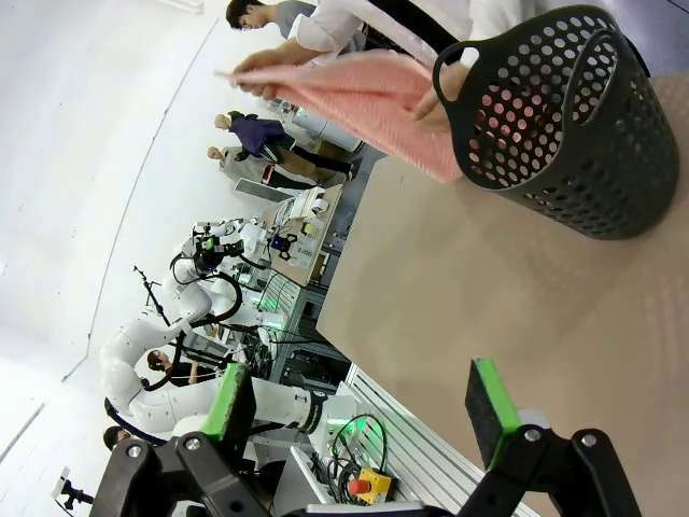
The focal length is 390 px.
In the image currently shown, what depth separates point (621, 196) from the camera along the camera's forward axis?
313 millimetres

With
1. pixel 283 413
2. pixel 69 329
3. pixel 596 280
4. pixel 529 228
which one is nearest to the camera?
pixel 596 280

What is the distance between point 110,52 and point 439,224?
4.164 metres

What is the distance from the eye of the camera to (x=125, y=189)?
3491 mm

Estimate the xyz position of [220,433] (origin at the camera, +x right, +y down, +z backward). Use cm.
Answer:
(-3.8, 5.1, -10.7)

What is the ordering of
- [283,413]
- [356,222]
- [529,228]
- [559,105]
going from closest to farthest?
[559,105]
[529,228]
[283,413]
[356,222]

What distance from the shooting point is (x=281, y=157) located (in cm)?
333.8

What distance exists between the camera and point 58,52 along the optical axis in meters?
2.890

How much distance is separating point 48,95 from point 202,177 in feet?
6.746

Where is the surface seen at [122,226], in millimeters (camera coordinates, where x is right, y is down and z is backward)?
(-2301, -401, -3531)

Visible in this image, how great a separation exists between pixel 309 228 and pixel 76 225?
9.455ft

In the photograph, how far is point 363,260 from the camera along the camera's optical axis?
3.583ft

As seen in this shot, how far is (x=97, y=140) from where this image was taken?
329.4cm

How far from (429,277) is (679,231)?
0.500 metres

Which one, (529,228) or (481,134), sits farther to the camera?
(529,228)

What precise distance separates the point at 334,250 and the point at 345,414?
1135 mm

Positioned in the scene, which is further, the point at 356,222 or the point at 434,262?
the point at 356,222

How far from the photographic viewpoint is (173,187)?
366.0 cm

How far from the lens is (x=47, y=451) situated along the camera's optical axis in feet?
6.730

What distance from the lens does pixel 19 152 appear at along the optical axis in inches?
116.44

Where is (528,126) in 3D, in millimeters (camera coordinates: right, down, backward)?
(248, -190, -468)

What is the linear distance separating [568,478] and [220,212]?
4068 millimetres
